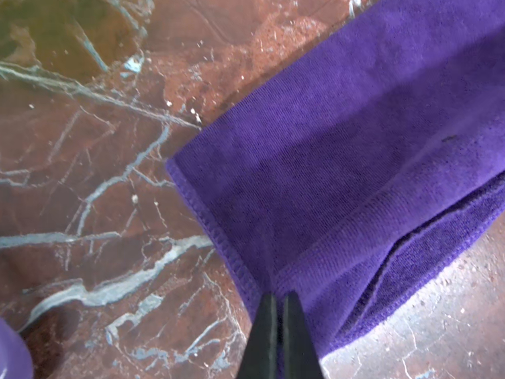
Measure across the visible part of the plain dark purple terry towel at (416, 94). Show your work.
Real size ≈ 14.3 cm
Endpoints: (358, 17), (503, 209)
Size in the image = √((503 − 358)² + (209 − 17)²) = 241 px
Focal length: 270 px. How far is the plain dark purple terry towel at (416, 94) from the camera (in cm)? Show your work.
Distance from the camera = focal length × real size / size in the image = 270 × 14.3 / 241 = 16.0 cm
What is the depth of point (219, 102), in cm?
17.3
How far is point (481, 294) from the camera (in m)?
0.17
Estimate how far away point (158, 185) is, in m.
0.17
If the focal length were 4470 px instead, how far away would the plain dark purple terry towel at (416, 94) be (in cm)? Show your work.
Distance from the camera = focal length × real size / size in the image = 4470 × 14.3 / 241 = 265.2 cm
